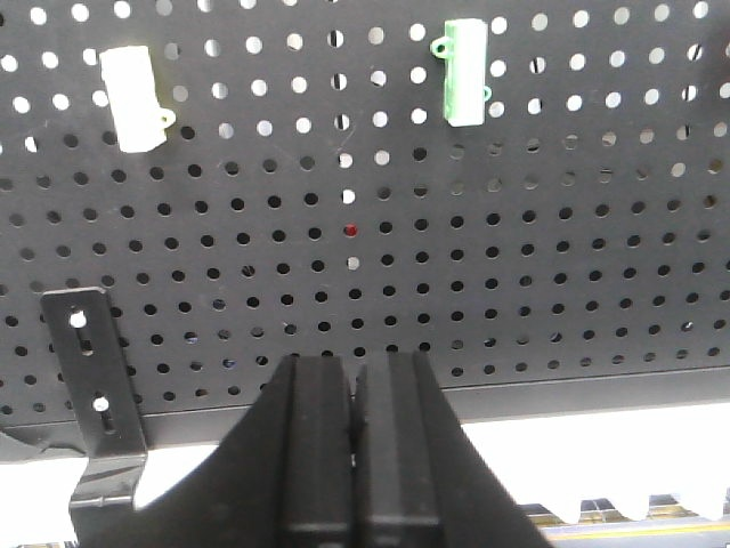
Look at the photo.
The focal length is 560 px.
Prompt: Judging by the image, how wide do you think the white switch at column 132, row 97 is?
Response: approximately 1.8 centimetres

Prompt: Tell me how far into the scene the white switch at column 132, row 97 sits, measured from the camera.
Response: approximately 21.3 centimetres

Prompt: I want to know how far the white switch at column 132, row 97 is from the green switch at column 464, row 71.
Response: approximately 12.6 centimetres

